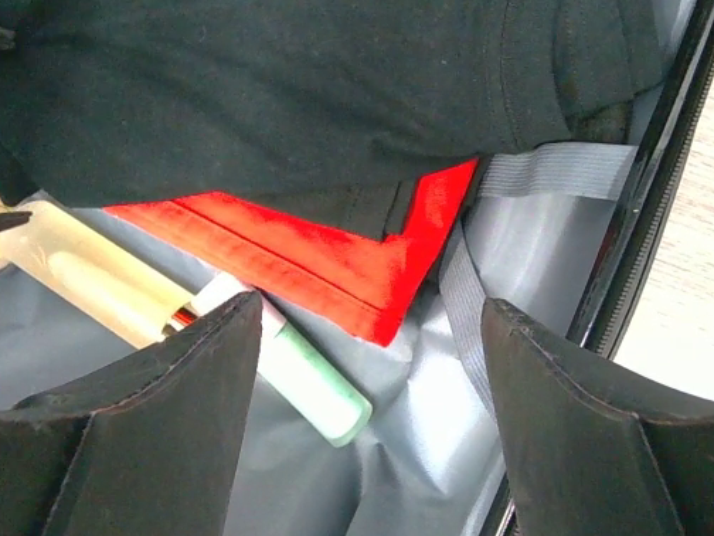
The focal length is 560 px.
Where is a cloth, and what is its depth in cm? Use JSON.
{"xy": [244, 30], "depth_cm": 25.9}
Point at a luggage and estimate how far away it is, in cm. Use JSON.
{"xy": [560, 233], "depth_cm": 24.5}
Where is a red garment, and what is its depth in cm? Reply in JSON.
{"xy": [361, 282], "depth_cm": 26.4}
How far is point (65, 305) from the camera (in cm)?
33.2
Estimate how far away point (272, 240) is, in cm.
27.1
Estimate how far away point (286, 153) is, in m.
0.260
